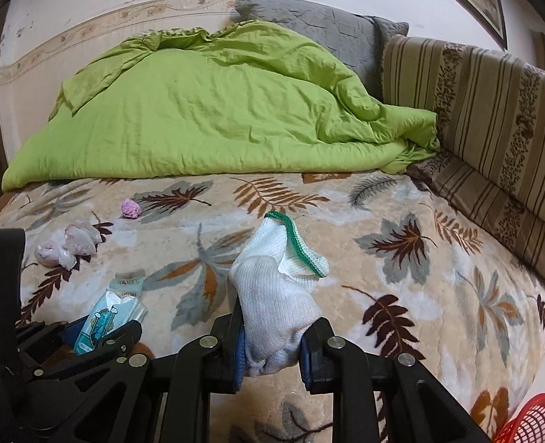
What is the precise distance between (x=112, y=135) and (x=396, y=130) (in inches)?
26.33

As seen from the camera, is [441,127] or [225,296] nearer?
[225,296]

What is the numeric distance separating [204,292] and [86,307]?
5.26 inches

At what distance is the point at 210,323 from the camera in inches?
7.28

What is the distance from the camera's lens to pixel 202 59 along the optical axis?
0.568m

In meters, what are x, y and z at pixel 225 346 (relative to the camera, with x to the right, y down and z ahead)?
(-0.017, 0.044, 0.074)

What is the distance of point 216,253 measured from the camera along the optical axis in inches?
10.38

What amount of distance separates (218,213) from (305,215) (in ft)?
0.414

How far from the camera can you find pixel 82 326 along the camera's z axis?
12.8 centimetres

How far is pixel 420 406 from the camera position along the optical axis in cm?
4.0

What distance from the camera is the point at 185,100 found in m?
0.469

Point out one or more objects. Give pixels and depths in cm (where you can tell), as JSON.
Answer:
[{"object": "green cuff", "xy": [296, 245], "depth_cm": 13.4}, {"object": "red basket", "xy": [527, 430]}]

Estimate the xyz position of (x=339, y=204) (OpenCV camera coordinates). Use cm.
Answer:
(11.3, -2.9, 38.3)

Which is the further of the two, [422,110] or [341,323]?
[422,110]

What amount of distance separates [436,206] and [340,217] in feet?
0.853

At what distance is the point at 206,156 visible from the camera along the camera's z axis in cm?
43.8

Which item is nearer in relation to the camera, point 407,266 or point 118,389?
point 118,389

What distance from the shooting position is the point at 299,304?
0.086m
